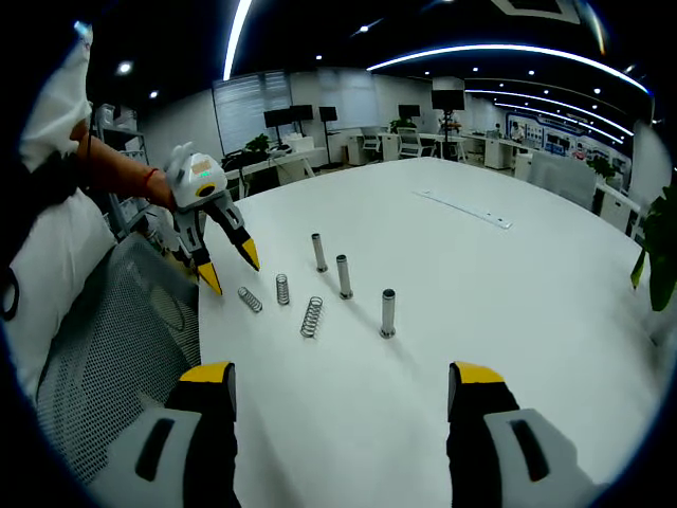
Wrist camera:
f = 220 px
> Is the pins at [344, 275] more than 0.1 m from where the picture was taken?
a. No
b. Yes
b
> Tell me the distance between the camera and the spot at [421, 433].
a. 0.189 m
b. 0.133 m
b
> What's the range from the camera to the spot at [337, 166]?
a. 4.855 m
b. 2.845 m
c. 1.668 m
a
> Compare the depth of the spot at [386, 241] and the spot at [376, 201]. Which is farther?
a. the spot at [386, 241]
b. the spot at [376, 201]
b
> Find the distance between the spot at [419, 100] and the camera.
a. 7.625 m
b. 4.916 m
c. 11.825 m
b
> what is distance between the spot at [206, 350] and the pins at [344, 275]
a. 0.429 m
b. 0.931 m
c. 0.091 m
d. 0.198 m
d
> Need the closer of the spot at [206, 350] and the spot at [359, 383] to the camera.
a. the spot at [359, 383]
b. the spot at [206, 350]
a
